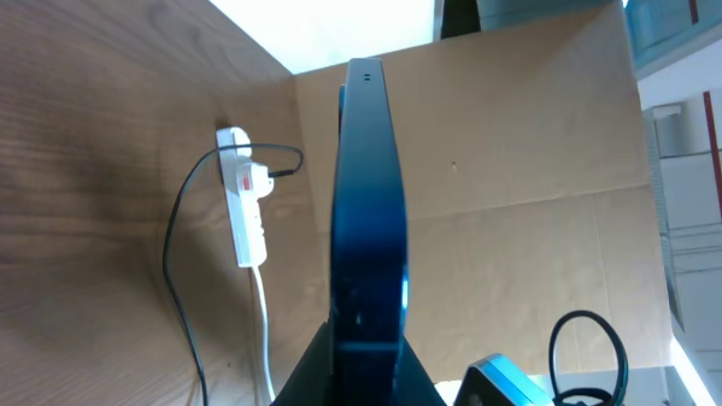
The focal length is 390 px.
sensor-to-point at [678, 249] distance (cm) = 248.7
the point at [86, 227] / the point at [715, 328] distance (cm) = 337.4
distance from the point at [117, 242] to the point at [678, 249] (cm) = 312.5
